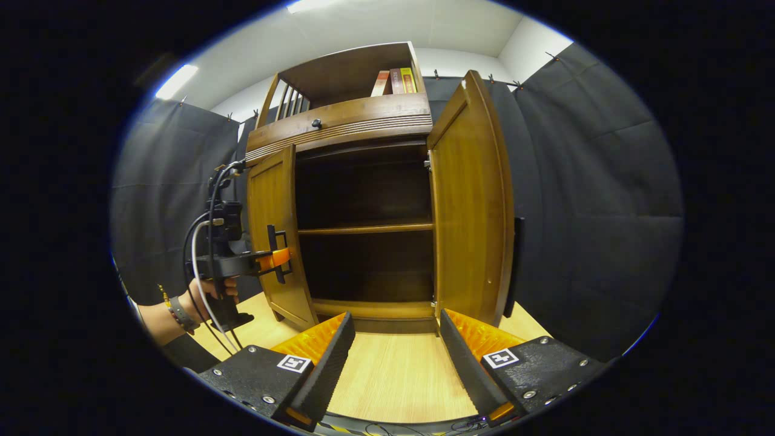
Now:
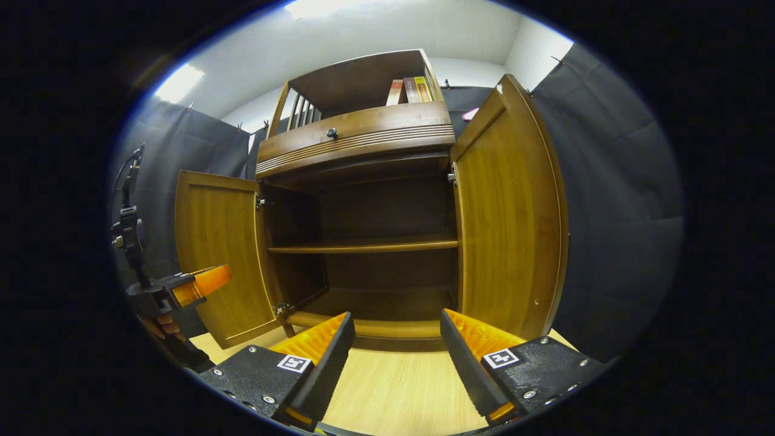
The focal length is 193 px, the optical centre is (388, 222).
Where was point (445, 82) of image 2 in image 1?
[435, 72]
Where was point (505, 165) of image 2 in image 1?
[465, 154]
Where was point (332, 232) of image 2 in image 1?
[318, 217]
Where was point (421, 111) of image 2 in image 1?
[402, 102]
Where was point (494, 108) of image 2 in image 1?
[460, 101]
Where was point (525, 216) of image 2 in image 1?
[480, 200]
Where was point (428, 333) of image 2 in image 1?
[409, 314]
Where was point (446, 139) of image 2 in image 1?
[424, 128]
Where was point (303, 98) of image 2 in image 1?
[292, 88]
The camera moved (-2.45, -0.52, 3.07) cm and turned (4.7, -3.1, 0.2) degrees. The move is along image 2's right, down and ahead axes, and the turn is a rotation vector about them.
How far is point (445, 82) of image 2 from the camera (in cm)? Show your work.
Match in image 1: (435, 72)
Lens distortion: too large to triangulate
Depth by eye ≈ 92.2 cm
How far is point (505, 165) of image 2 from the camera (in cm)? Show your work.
Match in image 1: (465, 154)
Lens distortion: too large to triangulate
Depth by eye ≈ 17.5 cm
